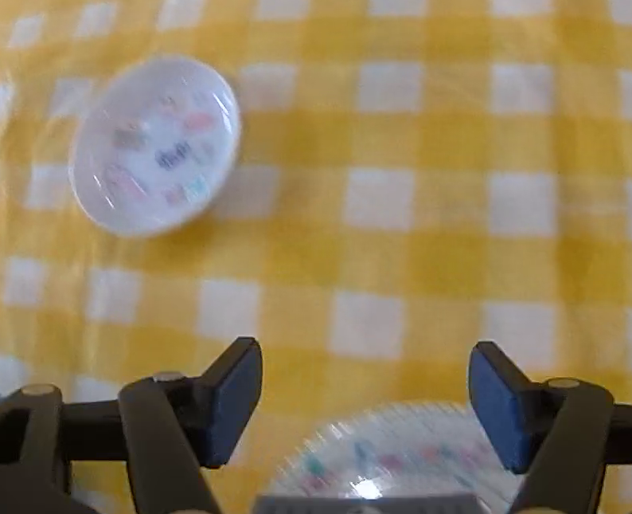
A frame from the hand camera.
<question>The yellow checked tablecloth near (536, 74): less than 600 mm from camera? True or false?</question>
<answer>True.</answer>
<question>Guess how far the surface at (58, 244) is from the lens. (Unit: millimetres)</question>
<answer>It's about 307 mm away.</answer>
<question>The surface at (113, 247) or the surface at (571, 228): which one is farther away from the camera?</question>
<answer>That would be the surface at (113, 247).</answer>
